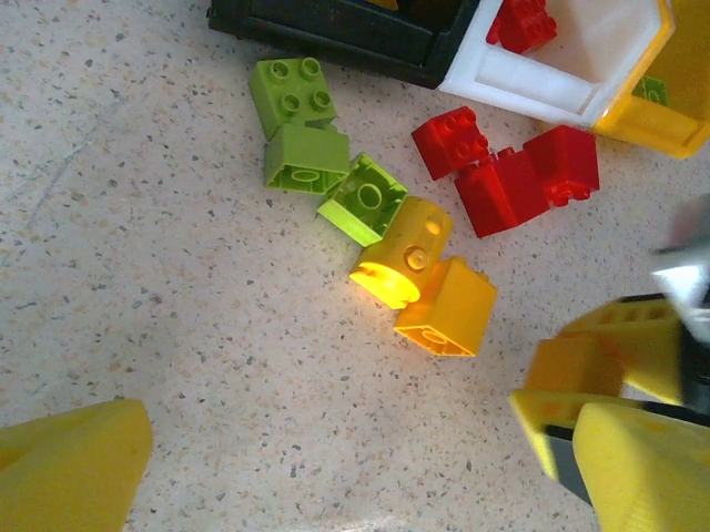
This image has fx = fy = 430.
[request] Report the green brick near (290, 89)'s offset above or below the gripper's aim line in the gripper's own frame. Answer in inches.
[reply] Up 2.2 in.
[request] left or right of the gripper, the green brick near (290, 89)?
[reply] Left.
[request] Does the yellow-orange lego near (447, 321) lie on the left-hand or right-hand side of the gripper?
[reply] Right.
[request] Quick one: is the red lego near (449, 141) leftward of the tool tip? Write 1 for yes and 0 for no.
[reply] 0
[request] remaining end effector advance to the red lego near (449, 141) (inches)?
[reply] 7.0 in.
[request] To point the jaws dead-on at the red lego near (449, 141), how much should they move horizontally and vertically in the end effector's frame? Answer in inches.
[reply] Right 1.9 in; up 1.0 in.
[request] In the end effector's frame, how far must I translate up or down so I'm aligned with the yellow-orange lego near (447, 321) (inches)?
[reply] Down 1.7 in.
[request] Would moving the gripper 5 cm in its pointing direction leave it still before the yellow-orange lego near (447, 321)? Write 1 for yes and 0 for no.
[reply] 1
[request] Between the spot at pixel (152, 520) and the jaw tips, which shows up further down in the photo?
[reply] The spot at pixel (152, 520).
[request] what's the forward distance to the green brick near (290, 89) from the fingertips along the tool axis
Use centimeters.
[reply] 14.8 cm.
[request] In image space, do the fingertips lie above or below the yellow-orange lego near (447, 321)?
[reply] Below.
